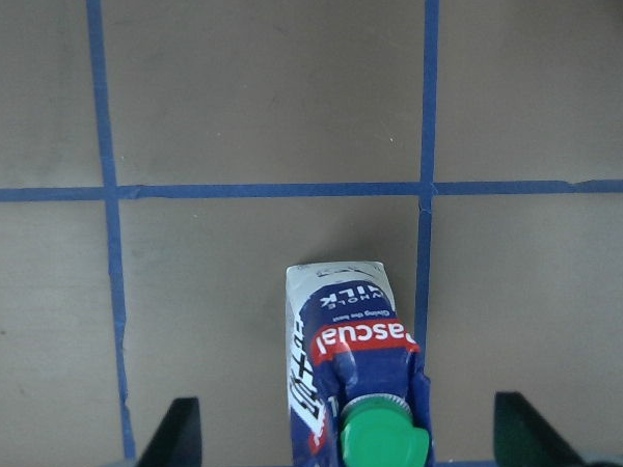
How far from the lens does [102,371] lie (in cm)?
38.5

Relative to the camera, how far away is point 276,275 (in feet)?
1.227

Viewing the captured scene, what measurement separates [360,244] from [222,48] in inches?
6.91

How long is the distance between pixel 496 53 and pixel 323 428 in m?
0.282

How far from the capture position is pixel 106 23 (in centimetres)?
33.4

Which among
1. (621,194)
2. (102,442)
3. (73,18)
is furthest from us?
(102,442)

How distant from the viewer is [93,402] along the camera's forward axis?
1.280ft

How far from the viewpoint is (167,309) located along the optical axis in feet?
1.236

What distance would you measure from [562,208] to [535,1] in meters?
0.153

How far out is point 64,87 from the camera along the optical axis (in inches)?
13.46

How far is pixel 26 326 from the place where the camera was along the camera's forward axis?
0.376 m

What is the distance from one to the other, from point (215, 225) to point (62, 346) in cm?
15.7

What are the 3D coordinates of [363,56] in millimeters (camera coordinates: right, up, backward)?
(38, 127, -343)

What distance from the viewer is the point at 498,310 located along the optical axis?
0.384 metres

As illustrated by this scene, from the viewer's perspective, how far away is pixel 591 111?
0.355 meters

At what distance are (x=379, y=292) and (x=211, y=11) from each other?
0.232 metres

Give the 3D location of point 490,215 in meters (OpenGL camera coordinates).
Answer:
(0.138, 0.014, -0.368)

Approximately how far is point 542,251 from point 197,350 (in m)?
0.283

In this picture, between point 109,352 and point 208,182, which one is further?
point 109,352

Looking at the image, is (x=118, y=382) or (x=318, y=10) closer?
(x=318, y=10)

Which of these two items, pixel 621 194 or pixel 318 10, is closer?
pixel 318 10

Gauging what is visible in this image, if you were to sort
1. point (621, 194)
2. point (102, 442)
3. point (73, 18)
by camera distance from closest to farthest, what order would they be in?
point (73, 18)
point (621, 194)
point (102, 442)

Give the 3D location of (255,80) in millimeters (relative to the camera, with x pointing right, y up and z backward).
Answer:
(-40, 110, -344)
